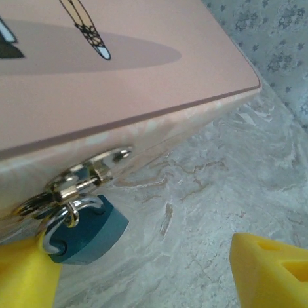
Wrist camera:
the padlock at (x=89, y=233) left-right relation to gripper: left
Vertical direction from the gripper axis to the padlock at (x=89, y=233) in wrist view: up
